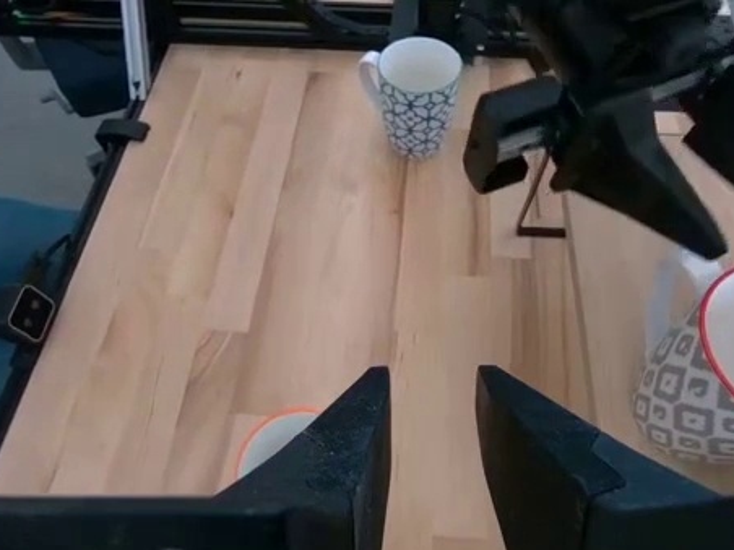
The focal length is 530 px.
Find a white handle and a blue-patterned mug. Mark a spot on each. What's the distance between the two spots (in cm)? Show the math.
White handle: at (369, 62), depth ≈ 54.6 cm
Blue-patterned mug: at (410, 73), depth ≈ 55.5 cm
Offset in the image plane ≈ 4.4 cm
Depth offset = 55.5 - 54.6 = 0.9 cm
Distance = √(offset in the image plane² + depth offset²) = √(4.4² + 0.9²) = 4.5 cm
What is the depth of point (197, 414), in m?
0.469
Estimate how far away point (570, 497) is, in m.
0.064
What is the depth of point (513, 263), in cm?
54.3
